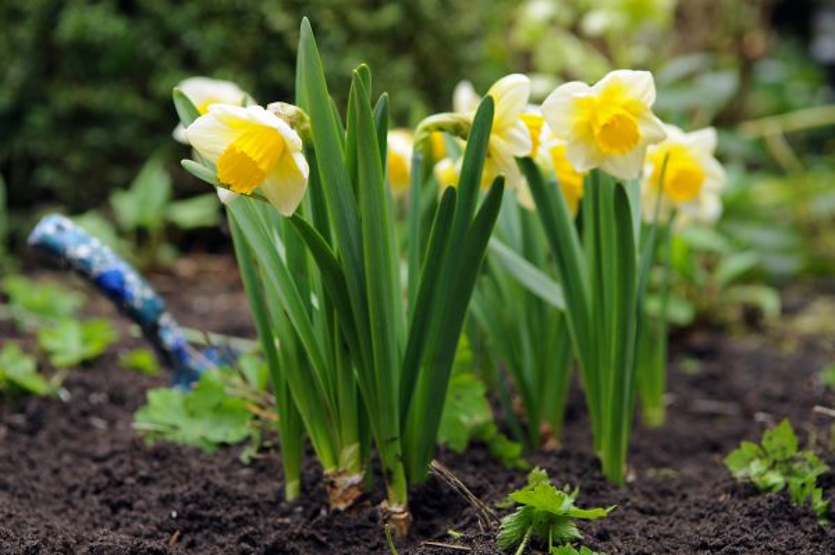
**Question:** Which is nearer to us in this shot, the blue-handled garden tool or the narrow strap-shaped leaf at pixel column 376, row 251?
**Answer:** the narrow strap-shaped leaf

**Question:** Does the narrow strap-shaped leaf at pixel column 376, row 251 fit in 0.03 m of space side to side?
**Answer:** yes

